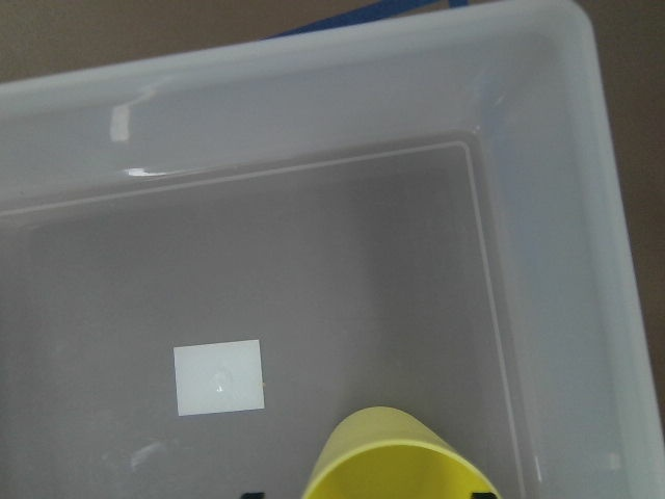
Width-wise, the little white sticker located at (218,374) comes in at 4.4 cm.
